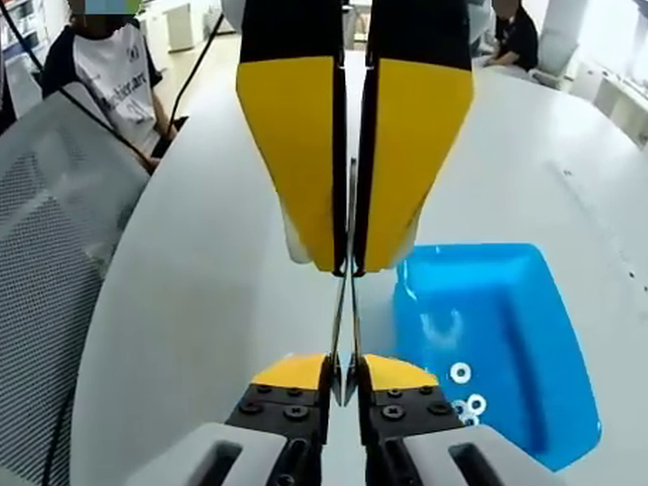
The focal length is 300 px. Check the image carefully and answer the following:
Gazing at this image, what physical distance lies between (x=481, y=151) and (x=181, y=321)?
1.354 ft

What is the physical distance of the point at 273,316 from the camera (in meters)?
0.22

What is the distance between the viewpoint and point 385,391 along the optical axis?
81 millimetres

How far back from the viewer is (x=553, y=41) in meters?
1.43

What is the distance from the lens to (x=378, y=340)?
0.679 ft

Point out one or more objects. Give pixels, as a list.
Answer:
- tweezers [346,300]

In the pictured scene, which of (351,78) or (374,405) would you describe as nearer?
(374,405)

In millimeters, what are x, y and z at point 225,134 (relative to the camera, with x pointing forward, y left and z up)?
(376, 137, 145)

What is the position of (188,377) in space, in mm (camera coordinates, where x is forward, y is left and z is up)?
(183, 97, -96)

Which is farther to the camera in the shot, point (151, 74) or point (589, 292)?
point (151, 74)

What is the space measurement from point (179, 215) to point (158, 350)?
14.0 centimetres

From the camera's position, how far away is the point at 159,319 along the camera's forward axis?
8.24 inches

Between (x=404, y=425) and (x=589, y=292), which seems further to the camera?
(x=589, y=292)

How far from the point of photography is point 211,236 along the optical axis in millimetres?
263

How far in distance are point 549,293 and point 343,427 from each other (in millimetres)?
173

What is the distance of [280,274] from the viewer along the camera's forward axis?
0.790 ft

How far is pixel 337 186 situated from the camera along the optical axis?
0.06 metres

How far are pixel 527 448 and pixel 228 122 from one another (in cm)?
49.9
